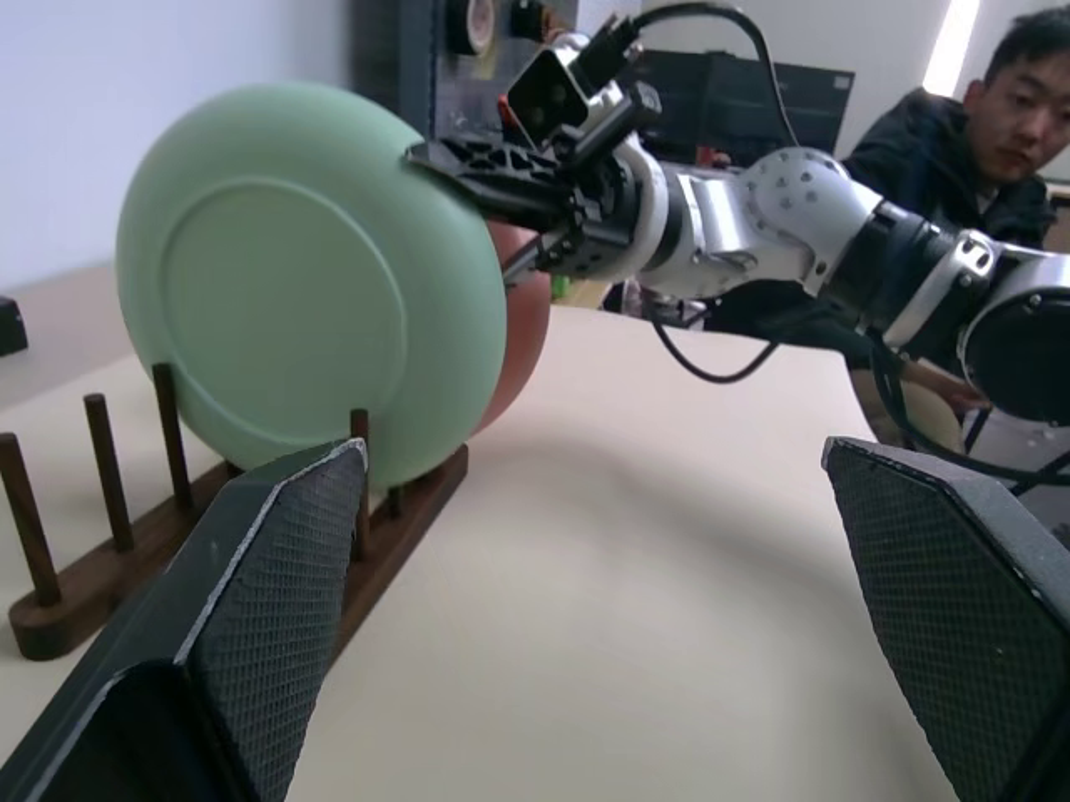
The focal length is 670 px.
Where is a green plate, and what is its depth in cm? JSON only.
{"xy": [310, 283], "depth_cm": 26.0}
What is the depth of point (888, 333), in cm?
32.7
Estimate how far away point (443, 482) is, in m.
0.376
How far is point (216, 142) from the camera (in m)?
0.244
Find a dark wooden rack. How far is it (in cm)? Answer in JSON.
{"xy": [72, 602], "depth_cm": 26.5}
